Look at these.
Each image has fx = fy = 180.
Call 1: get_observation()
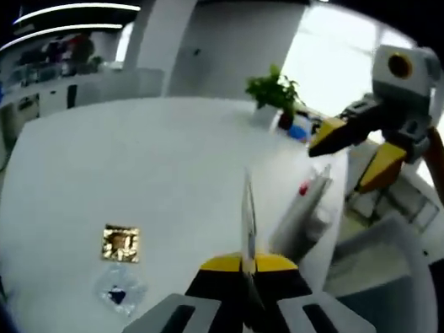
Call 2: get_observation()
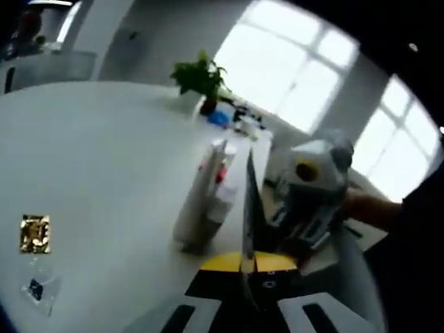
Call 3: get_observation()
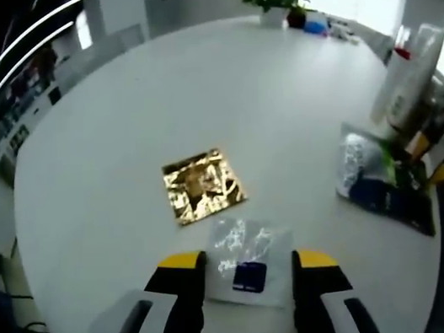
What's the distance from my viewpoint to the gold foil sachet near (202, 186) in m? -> I'd estimate 0.158 m.
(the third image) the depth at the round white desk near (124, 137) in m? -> 0.219 m or so.
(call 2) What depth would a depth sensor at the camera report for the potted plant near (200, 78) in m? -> 0.970 m from the camera.
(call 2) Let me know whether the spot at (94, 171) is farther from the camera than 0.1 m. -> Yes.
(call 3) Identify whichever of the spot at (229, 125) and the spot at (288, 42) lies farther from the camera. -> The spot at (288, 42), I'd say.
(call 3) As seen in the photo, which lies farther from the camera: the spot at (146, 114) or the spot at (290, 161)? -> My answer is the spot at (146, 114).
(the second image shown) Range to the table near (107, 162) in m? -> Depth: 0.343 m.
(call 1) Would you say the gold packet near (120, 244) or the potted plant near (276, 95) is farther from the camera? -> The potted plant is further.
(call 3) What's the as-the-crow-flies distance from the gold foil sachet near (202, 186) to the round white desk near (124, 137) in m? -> Around 0.145 m, point to point.
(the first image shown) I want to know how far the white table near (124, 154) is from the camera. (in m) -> It's roughly 0.432 m from the lens.
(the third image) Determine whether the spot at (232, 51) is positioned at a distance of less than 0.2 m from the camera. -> No.
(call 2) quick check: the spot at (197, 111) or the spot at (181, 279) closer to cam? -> I'd say the spot at (181, 279).
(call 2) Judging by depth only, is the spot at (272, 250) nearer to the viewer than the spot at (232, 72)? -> Yes.
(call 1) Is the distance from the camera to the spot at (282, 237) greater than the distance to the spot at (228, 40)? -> No.
